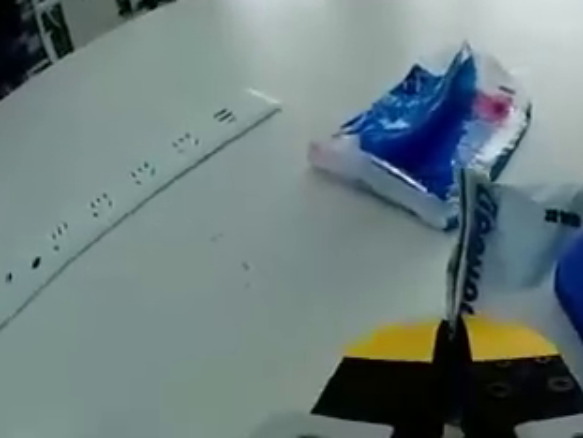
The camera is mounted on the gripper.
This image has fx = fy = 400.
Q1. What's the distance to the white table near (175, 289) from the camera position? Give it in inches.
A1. It's roughly 8.3 in from the lens.

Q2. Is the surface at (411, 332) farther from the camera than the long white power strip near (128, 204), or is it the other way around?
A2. The farther one is the long white power strip near (128, 204).

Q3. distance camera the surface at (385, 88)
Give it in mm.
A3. Looks like 302 mm.

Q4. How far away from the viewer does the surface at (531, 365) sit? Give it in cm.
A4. Looks like 7.2 cm.

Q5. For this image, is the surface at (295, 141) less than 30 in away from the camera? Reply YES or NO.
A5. YES.

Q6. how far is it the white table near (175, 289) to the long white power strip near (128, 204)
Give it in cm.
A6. About 9.3 cm apart.

